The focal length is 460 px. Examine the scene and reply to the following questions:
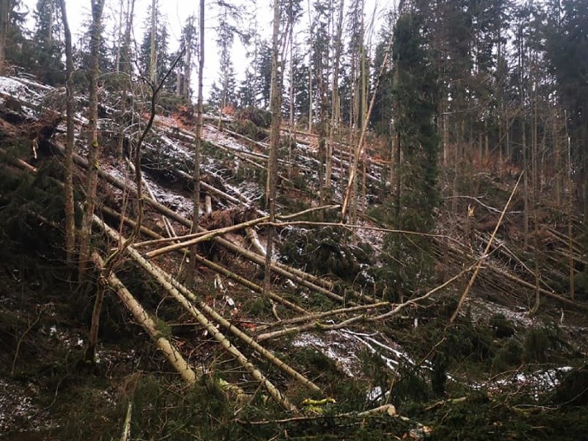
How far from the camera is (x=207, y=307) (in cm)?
733

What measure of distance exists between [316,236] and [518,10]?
2758cm

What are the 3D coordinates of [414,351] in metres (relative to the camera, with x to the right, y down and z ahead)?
(2.12, 2.30, 7.98)

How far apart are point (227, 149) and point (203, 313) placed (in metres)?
12.9

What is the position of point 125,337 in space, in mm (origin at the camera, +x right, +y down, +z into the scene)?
(-2900, 2020, 7806)

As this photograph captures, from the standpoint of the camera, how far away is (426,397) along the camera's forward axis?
5.22m

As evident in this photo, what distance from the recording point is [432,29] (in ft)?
58.7

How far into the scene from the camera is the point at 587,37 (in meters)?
26.6

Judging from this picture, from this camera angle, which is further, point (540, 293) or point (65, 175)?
point (540, 293)

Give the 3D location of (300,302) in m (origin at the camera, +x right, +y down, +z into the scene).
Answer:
(0.16, 1.94, 10.81)

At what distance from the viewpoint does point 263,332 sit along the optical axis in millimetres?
7691

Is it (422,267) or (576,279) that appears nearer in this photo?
(422,267)

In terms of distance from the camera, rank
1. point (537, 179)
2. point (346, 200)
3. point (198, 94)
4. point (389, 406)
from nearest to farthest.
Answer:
point (389, 406), point (346, 200), point (198, 94), point (537, 179)

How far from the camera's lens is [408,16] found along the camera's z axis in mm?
14119

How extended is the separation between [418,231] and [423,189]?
1.50 meters

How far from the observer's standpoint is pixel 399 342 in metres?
9.63

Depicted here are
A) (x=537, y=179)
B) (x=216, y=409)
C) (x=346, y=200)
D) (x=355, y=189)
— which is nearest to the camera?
(x=216, y=409)

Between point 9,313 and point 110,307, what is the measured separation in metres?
1.51

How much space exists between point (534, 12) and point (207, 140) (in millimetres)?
24023

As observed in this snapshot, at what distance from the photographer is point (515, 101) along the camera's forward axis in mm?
28738

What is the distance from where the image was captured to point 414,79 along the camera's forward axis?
14267 millimetres

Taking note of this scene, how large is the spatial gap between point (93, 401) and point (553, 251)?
22657 millimetres

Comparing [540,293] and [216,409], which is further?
[540,293]
